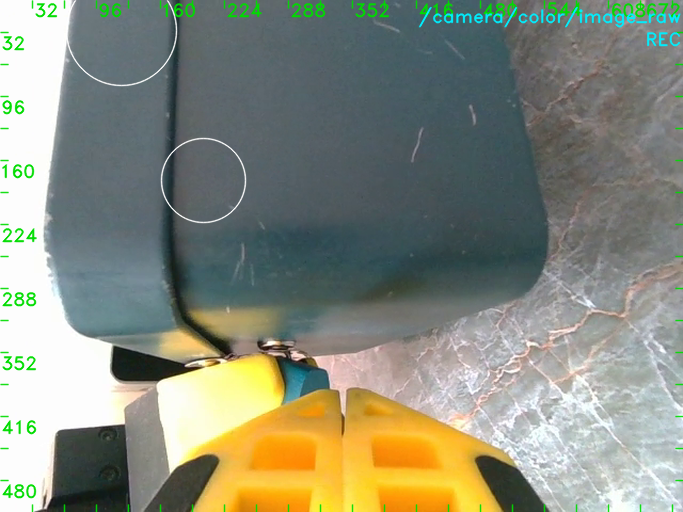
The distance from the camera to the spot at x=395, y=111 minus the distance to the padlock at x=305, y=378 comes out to -47 mm.
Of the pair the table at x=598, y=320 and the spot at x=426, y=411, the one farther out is the spot at x=426, y=411.
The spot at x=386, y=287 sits 64 mm from the camera.
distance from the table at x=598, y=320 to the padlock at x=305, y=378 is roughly 80 mm
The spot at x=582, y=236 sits 113 mm from the camera.
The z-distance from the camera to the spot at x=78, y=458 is 143 mm.
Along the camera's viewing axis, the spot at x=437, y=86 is 70 mm out.
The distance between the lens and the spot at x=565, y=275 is 119 mm.
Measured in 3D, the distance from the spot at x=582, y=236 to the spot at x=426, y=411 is 112 mm.
